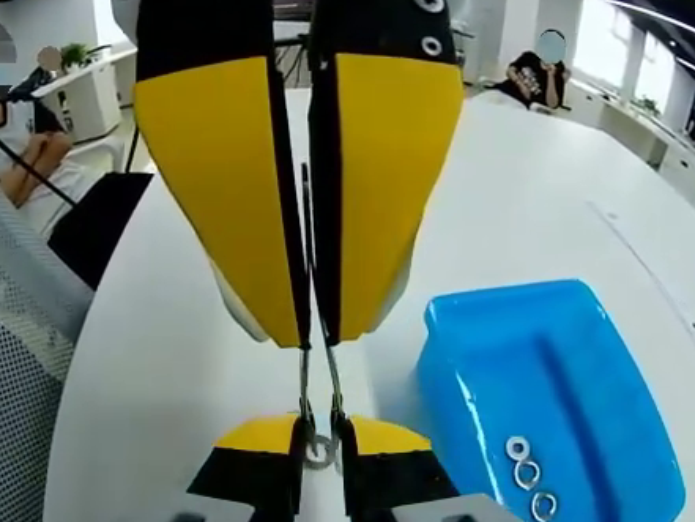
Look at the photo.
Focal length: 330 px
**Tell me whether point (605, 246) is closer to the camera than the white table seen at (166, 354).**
Nope.

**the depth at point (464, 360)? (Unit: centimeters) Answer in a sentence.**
Point (464, 360) appears at a camera distance of 19.0 centimeters.

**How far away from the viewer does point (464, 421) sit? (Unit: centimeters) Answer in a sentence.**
Along the camera's viewing axis, point (464, 421) is 12.4 centimeters out.

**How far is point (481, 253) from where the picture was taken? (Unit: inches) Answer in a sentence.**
Measured from the camera, point (481, 253) is 10.8 inches away.

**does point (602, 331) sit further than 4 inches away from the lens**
Yep.

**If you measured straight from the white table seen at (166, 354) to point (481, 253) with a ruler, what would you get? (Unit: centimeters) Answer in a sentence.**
As the crow flies, the white table seen at (166, 354) to point (481, 253) is 25.6 centimeters.

